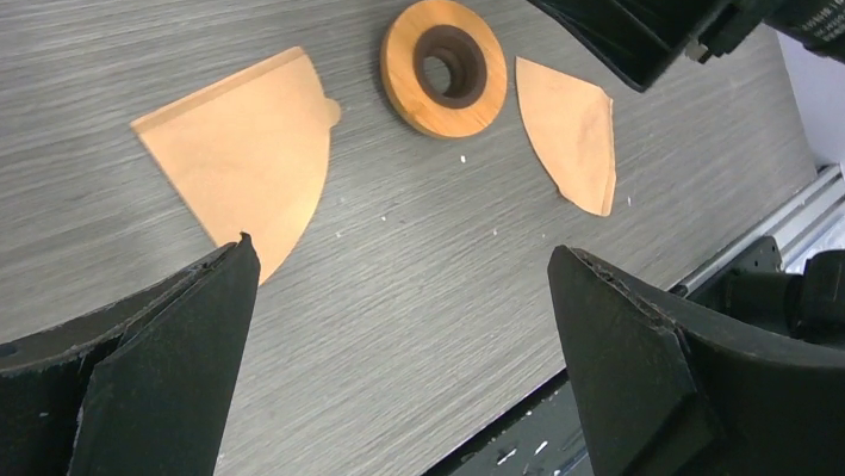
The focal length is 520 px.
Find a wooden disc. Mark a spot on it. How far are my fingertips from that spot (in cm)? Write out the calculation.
Where the fingertips would meet: pixel (406, 254), depth ≈ 14.9 cm
Wooden disc: pixel (440, 31), depth ≈ 36.4 cm
Forward = object depth - fingertip depth = 36.4 - 14.9 = 21.5 cm
Right of the fingertips ≈ 2.0 cm
Down from the fingertips ≈ -13.1 cm
Distance = sqrt(forward^2 + right^2 + down^2) = sqrt(21.5^2 + 2.0^2 + (-13.1)^2) = 25.3 cm
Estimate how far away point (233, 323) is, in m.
0.128
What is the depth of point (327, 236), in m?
0.335
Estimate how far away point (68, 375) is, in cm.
6.6
